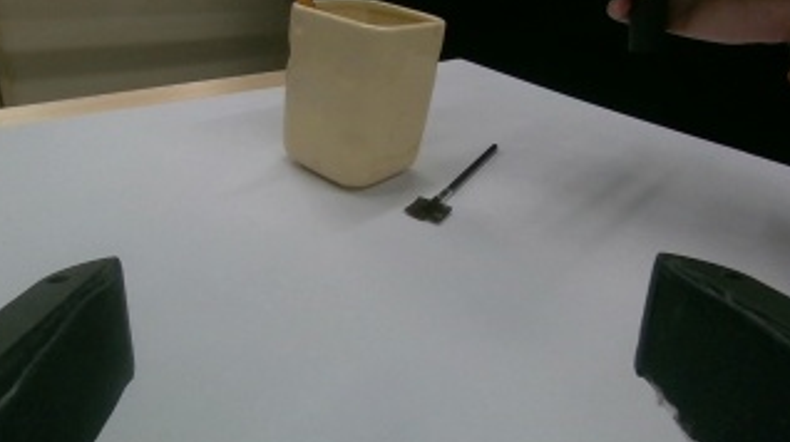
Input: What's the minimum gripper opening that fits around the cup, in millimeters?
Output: The estimated width of the cup is 96 mm.
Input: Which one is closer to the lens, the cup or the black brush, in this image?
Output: Between the cup and the black brush, the one more in the foreground is the cup.
